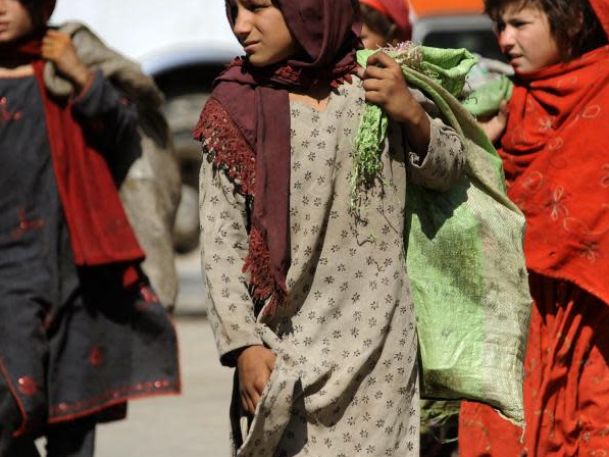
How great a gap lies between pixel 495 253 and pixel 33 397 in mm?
1761

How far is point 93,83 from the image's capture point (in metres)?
8.21

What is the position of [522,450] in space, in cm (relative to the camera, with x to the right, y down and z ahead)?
(55, 56, 751)

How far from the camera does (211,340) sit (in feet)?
55.9

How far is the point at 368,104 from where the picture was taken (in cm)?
614

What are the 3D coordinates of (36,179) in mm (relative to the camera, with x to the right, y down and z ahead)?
(-739, -136, 8178)

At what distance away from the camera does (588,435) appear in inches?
300

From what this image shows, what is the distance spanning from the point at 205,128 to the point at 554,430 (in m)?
1.89

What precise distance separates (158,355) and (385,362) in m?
2.45

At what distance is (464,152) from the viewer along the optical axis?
21.3 ft

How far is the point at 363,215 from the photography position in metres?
6.14

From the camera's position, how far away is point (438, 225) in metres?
6.57

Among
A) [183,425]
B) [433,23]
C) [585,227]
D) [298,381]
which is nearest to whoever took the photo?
[298,381]

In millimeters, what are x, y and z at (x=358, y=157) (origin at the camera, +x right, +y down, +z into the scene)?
(111, -145, 6074)

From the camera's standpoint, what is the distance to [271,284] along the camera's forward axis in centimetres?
596

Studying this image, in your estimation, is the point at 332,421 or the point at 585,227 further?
the point at 585,227

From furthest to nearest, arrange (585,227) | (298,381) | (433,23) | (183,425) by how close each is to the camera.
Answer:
(433,23) → (183,425) → (585,227) → (298,381)

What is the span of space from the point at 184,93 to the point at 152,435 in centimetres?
623

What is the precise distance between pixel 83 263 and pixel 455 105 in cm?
188

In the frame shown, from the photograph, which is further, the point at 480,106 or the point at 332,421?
the point at 480,106

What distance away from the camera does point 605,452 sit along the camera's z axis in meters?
7.57

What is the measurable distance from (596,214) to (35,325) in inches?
62.5

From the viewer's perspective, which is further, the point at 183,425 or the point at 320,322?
the point at 183,425
